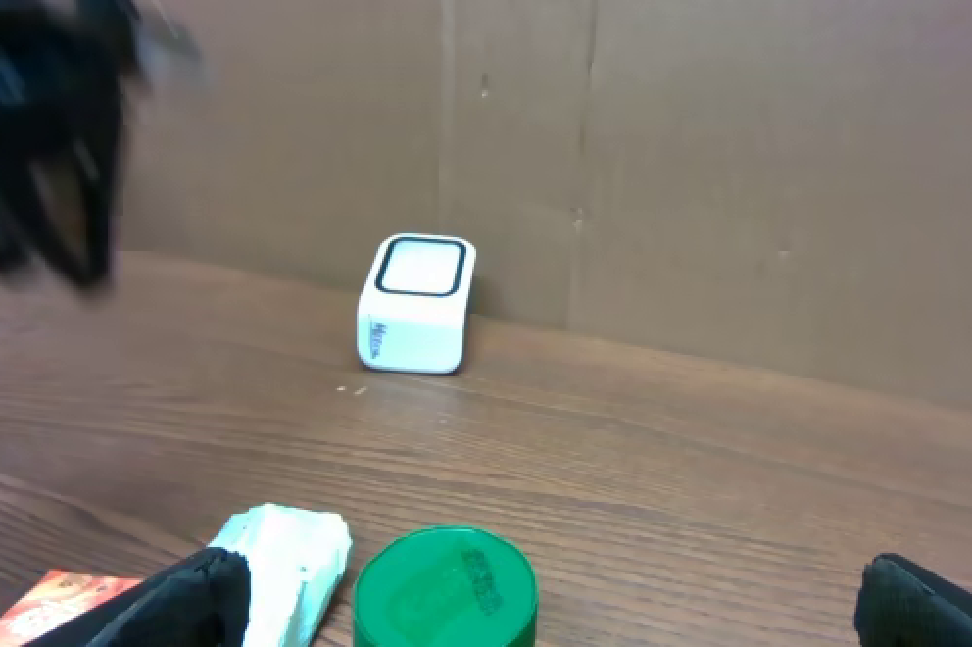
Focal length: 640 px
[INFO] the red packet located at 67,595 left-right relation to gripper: left
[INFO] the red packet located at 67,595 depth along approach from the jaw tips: 5.4 inches
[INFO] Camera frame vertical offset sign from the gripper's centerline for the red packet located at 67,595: down
